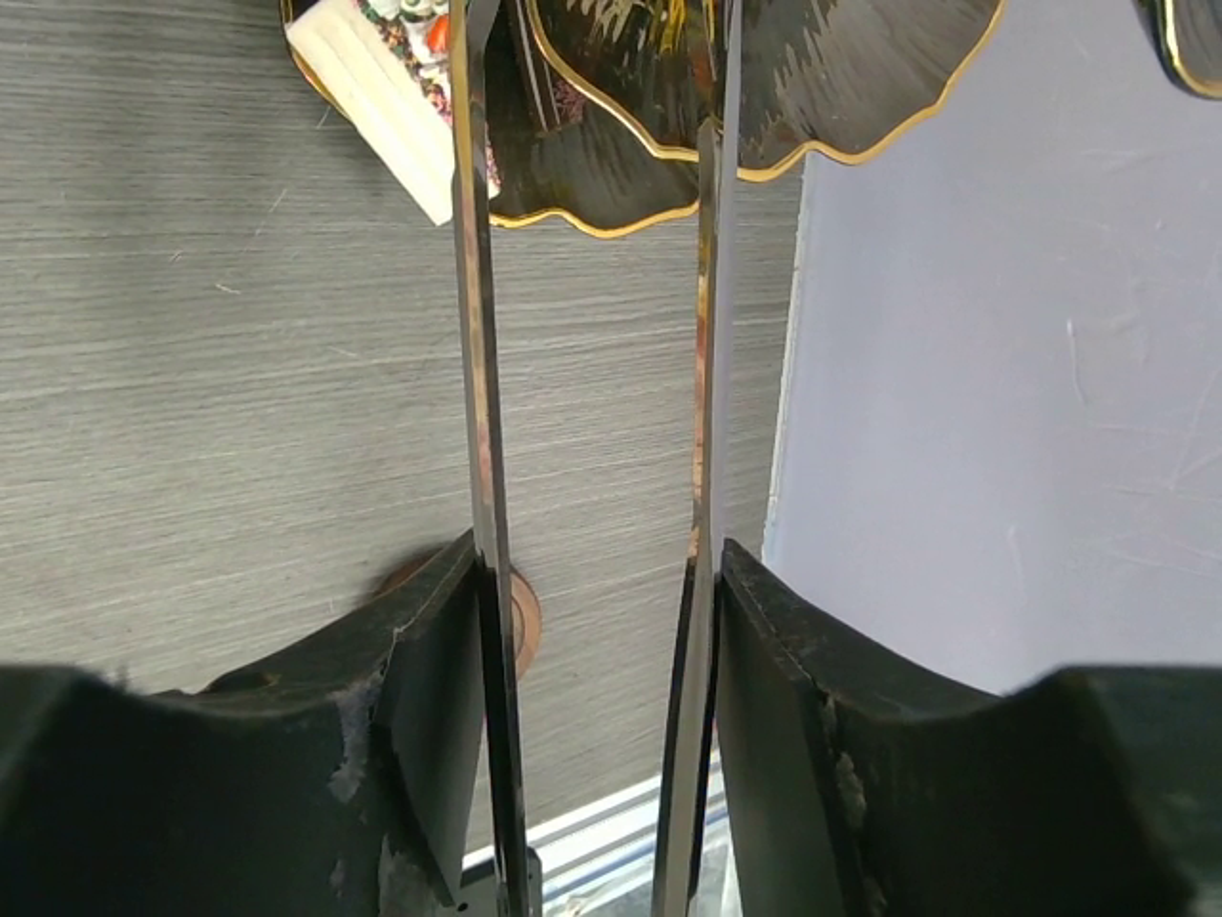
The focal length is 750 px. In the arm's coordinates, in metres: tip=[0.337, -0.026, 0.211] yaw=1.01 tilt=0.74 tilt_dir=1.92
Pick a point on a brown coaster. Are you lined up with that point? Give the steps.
Brown coaster: pixel (527, 616)
Where the gripper would land if lowered vertically: (376, 373)
Offset right in the picture ≈ 0.061 m
Offset up in the picture ≈ -0.127 m
Picture right, in the arm's axes = (cos(yaw), sin(yaw)) = (cos(1.01), sin(1.01)) = (0.532, 0.847)
Picture up, in the arm's axes = (-sin(yaw), cos(yaw)) = (-0.847, 0.532)
Move = offset right · picture right + offset up · picture up = 0.061 · (0.532, 0.847) + (-0.127) · (-0.847, 0.532) = (0.140, -0.016) m
Goal = tip + move = (0.337, -0.026) + (0.140, -0.016) = (0.477, -0.042) m
Distance to move = √(0.140² + (-0.016)²) = 0.141 m
Lined up (within 0.02 m)? 0.141 ≥ 0.02, so no
